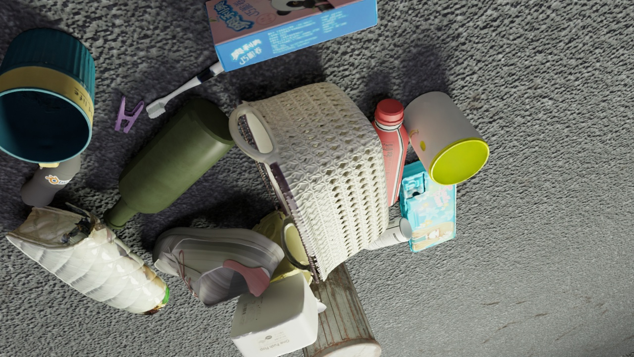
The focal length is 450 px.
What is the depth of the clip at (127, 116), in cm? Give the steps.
Edges: (124, 96), (116, 130)
Real size ≈ 4.1 cm
Size in the image = sqrt((124 - 116)^2 + (130 - 96)^2) = 35 px
Depth = focal length * real size / size in the image = 450 * 4.1 / 35 = 52.7 cm
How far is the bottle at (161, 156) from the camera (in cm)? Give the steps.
Edges: (107, 225), (222, 110)
Real size ≈ 19.8 cm
Size in the image = sqrt((222 - 107)^2 + (225 - 110)^2) = 163 px
Depth = focal length * real size / size in the image = 450 * 19.8 / 163 = 54.7 cm
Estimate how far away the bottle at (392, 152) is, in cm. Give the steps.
Edges: (381, 100), (397, 200)
Real size ≈ 14.4 cm
Size in the image = sqrt((397 - 381)^2 + (200 - 100)^2) = 101 px
Depth = focal length * real size / size in the image = 450 * 14.4 / 101 = 64.2 cm
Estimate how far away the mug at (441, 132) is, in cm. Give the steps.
Edges: (416, 97), (469, 178)
Real size ≈ 13.1 cm
Size in the image = sqrt((469 - 416)^2 + (178 - 97)^2) = 97 px
Depth = focal length * real size / size in the image = 450 * 13.1 / 97 = 60.8 cm
